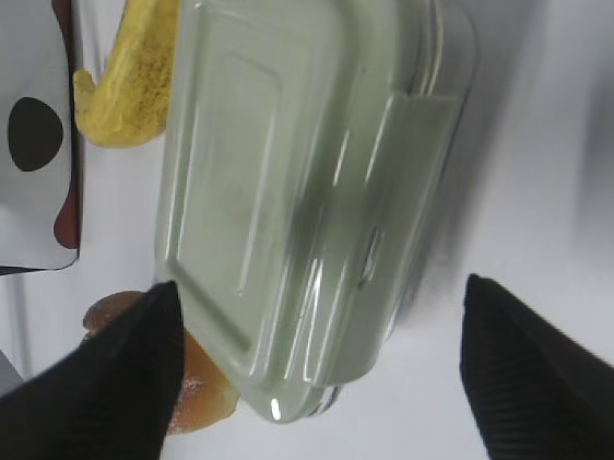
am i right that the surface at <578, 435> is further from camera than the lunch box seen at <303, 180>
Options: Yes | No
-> No
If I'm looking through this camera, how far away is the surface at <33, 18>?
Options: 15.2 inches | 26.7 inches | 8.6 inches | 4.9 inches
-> 15.2 inches
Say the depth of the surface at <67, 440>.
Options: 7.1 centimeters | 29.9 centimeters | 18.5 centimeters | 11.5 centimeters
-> 7.1 centimeters
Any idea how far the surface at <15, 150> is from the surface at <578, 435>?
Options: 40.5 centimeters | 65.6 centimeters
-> 40.5 centimeters
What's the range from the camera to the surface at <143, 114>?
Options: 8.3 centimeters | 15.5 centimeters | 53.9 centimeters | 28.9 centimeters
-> 28.9 centimeters
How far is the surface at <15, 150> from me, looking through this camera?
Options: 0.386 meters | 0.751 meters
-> 0.386 meters
